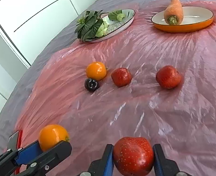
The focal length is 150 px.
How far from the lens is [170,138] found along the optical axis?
0.14 metres

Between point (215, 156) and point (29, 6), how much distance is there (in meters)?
1.26

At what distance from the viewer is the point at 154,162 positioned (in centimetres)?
8.9

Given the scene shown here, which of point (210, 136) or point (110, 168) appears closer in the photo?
point (110, 168)

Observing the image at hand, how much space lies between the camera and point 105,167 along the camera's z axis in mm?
80

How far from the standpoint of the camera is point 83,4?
4.354 ft

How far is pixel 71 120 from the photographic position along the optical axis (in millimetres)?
236

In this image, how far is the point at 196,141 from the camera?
123 mm

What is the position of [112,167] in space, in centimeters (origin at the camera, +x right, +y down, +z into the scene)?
(0.2, 5.9, 9.7)

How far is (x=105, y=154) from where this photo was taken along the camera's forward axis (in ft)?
0.32

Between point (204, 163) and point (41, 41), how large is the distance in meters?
1.19

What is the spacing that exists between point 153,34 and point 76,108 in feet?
0.78

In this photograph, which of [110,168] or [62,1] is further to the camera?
[62,1]

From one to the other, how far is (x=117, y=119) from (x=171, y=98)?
77mm

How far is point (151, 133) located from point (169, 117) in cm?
2.9

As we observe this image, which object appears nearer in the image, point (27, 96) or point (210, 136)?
point (210, 136)

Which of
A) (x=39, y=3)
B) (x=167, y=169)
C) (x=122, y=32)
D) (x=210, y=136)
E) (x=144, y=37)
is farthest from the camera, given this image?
(x=39, y=3)

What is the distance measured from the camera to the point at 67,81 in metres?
0.32

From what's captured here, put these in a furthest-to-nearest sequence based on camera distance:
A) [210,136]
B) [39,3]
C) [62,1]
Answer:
[62,1]
[39,3]
[210,136]

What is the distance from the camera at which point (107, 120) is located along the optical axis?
0.20 meters

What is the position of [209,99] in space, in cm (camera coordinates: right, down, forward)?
(12.2, 1.1, 14.4)

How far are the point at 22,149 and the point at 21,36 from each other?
99.9 centimetres

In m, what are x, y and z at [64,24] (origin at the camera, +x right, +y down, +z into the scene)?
(-0.402, -0.565, 1.176)
